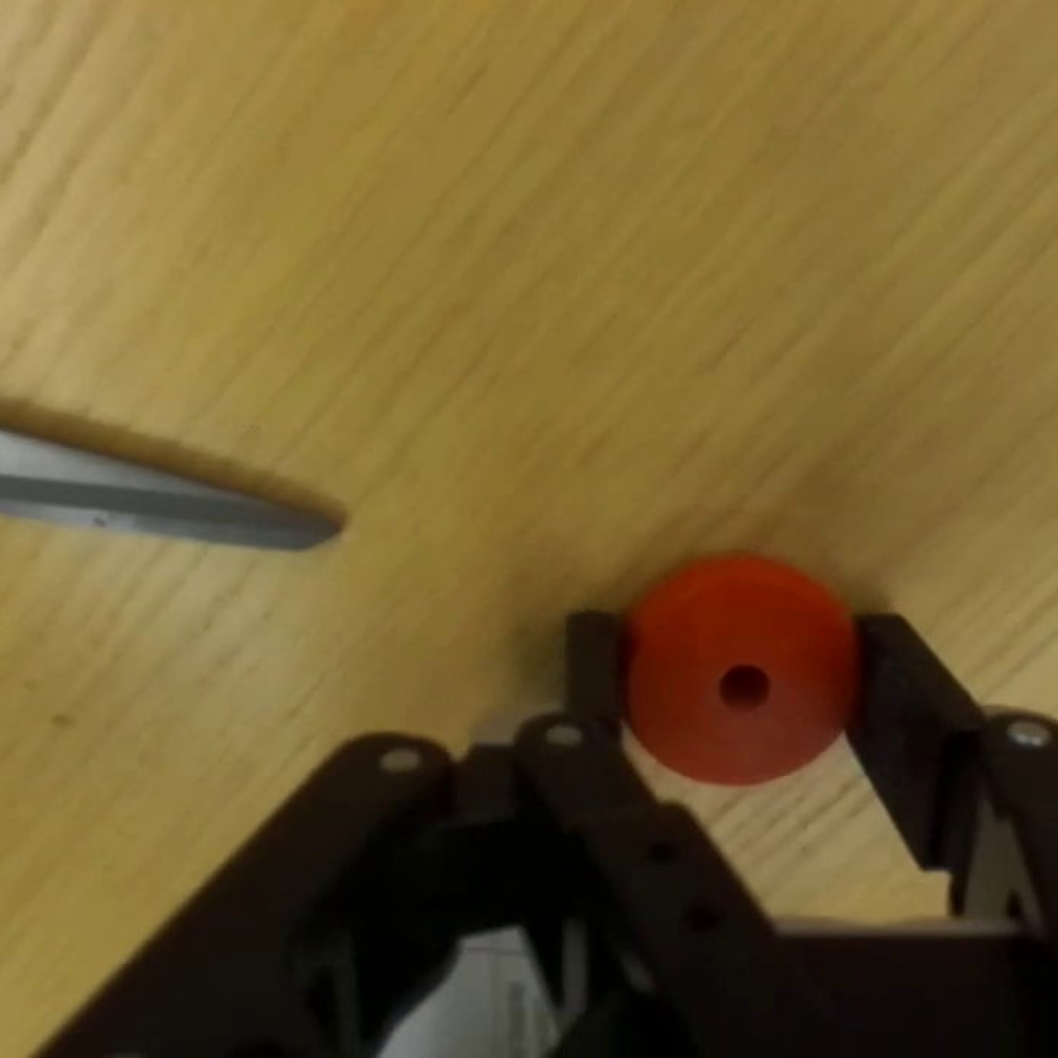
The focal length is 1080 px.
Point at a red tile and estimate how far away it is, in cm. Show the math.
Location: (744, 735)
Opposite edges: (741, 554), (741, 785)
Size in pixels = 785 − 554 = 231 px
Real size ≈ 3.6 cm
Distance = focal length × real size ÷ size in pixels = 1080 × 3.6 ÷ 231 = 16.8 cm
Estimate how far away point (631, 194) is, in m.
0.14
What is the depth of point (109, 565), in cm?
16.1
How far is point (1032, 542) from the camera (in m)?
0.17
